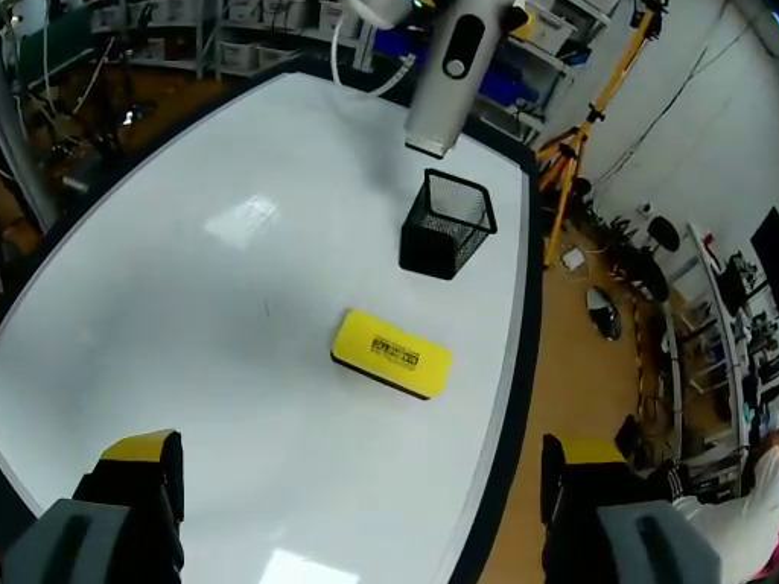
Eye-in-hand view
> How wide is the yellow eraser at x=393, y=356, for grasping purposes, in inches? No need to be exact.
approximately 2 in
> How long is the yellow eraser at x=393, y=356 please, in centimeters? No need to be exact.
approximately 11 cm
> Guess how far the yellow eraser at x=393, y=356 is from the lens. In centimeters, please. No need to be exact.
approximately 29 cm
